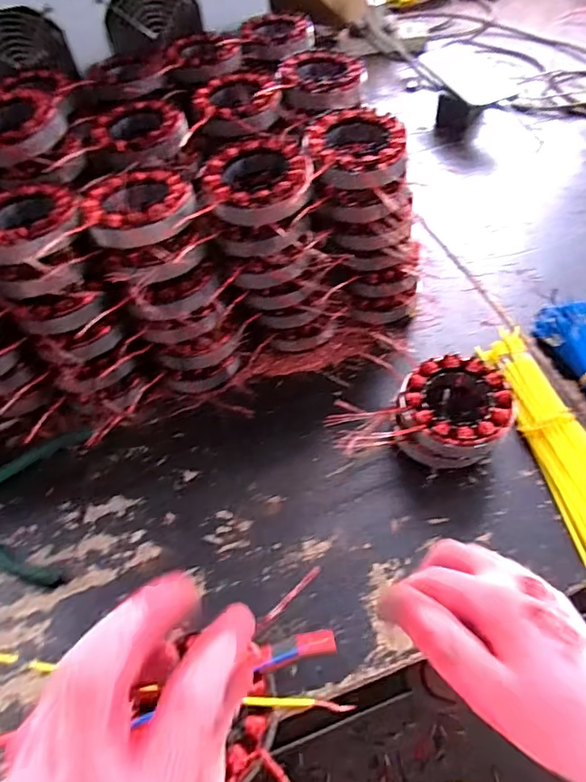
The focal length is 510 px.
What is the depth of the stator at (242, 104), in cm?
51.2
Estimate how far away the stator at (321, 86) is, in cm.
52.0
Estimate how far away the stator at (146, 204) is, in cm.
41.5
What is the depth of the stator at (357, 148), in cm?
43.2
